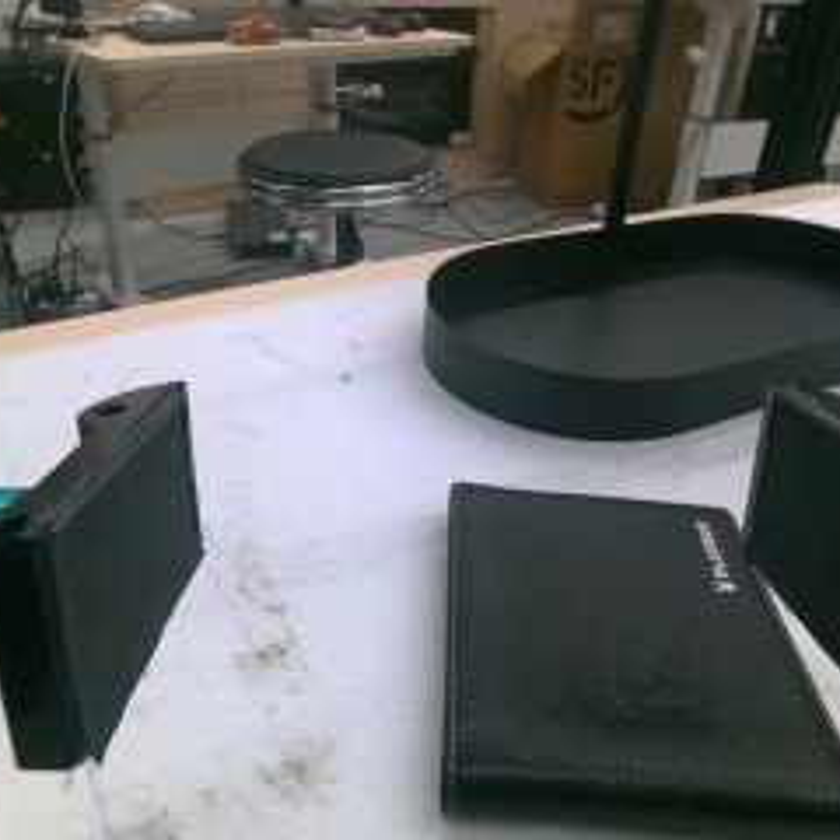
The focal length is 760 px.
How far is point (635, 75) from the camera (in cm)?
39.4
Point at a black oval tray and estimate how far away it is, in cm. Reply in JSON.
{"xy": [610, 334], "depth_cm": 40.1}
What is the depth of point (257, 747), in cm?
19.3
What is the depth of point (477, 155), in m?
2.849
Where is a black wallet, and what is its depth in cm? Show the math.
Position in the image: (638, 719)
Endpoints: (448, 649), (808, 675)
Apparent span = sqrt((808 - 448)^2 + (675 - 649)^2) = 361 px
Real span ≈ 9.6 cm
Distance from the camera = focal length * real span / apparent span = 760 * 9.6 / 361 = 20.2 cm
